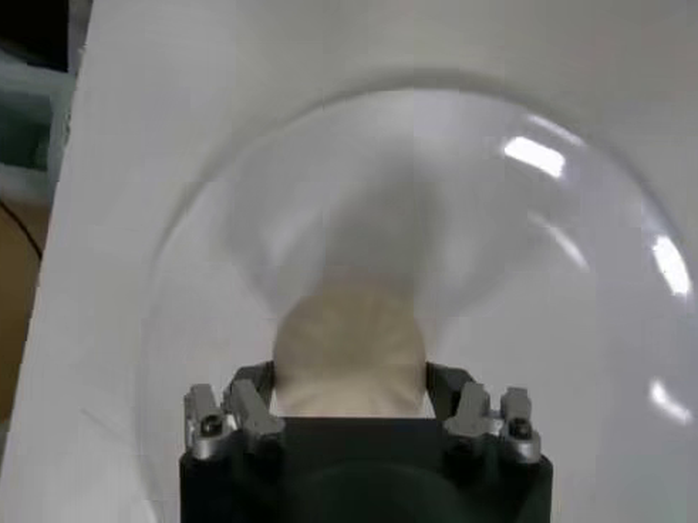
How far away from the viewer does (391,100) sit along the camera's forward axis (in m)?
0.248

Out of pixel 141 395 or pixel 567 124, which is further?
pixel 567 124

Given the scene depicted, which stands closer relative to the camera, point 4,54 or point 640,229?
point 640,229

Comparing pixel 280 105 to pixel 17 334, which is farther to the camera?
pixel 17 334

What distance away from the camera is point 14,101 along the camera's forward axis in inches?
29.41

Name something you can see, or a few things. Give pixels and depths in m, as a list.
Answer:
- baozi (350, 347): 0.229 m
- plate (580, 284): 0.275 m

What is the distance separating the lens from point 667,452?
0.277m

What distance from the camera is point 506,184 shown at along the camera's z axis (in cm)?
26.4

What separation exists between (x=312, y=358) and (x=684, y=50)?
0.285m

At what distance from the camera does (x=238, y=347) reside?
0.866ft

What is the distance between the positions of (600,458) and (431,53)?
0.851 feet

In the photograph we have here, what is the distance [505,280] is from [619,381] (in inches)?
3.52

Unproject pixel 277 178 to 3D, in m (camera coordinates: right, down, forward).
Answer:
(-0.039, -0.045, 0.252)

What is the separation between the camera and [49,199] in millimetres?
809

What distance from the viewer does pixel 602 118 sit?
11.14 inches

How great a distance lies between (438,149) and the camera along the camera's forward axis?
25.9 cm

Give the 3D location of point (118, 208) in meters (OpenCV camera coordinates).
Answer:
(-0.135, -0.031, 0.265)

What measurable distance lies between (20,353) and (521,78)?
111.4 cm
